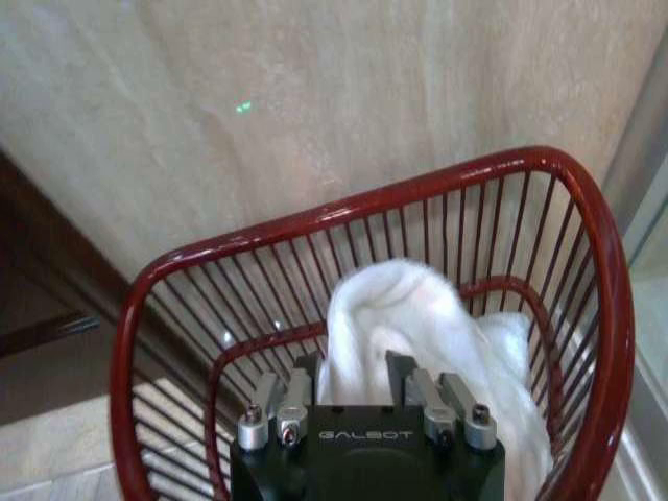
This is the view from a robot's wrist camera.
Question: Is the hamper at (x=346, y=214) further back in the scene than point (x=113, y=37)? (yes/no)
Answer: Yes.

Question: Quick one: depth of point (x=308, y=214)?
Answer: Roughly 29.6 cm.

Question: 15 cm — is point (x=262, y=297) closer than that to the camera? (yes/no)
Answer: No.

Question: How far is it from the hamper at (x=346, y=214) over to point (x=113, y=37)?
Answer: Roughly 18.5 cm.

